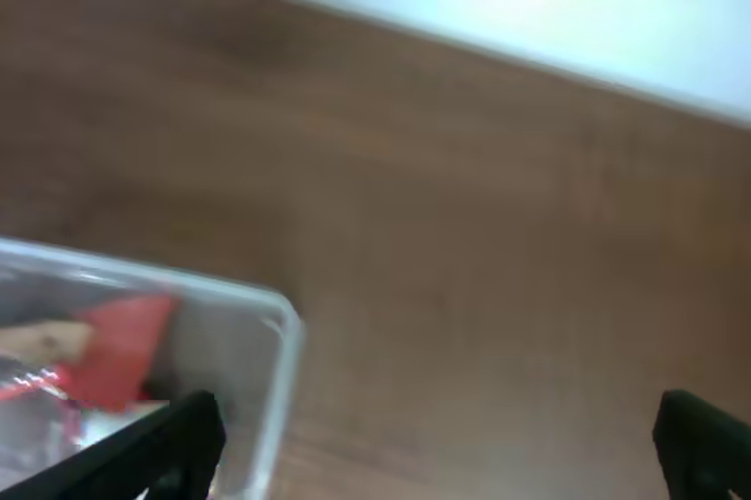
Measured along the approach axis, the fingertips are short of the container seen at column 228, row 352 by 23.9 cm.
Counting only the direction the gripper points, the wooden handle seen at column 49, row 342 is ahead of the jaw tips by 21.3 cm.
With respect to the fingers, the wooden handle seen at column 49, row 342 is located on the left.
Relative to the jaws, the side-to-side position of the container seen at column 228, row 352 is 17.5 cm to the left.
